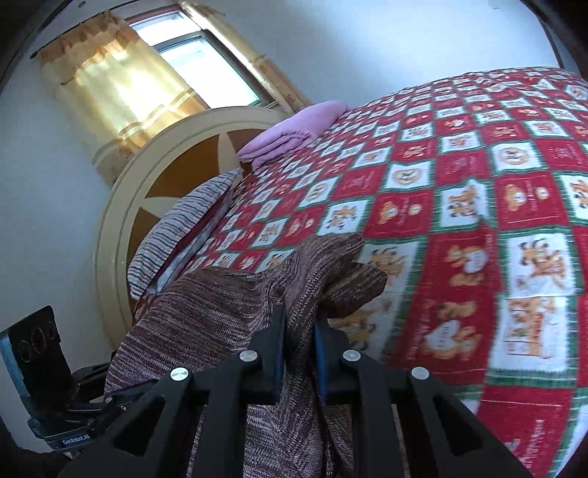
If you stretched a string from pixel (351, 67) straight to pixel (446, 310), how long would it be? (in inches) A rough figure will do.
81

which is nearer, pixel (284, 203) or pixel (351, 67)
pixel (284, 203)

Next, the distance between pixel (146, 259) and pixel (398, 102). (in inches) A rough figure will do.
43

What margin of depth does pixel (114, 327) have over pixel (446, 310)? (in inches) A rough figure will do.
25

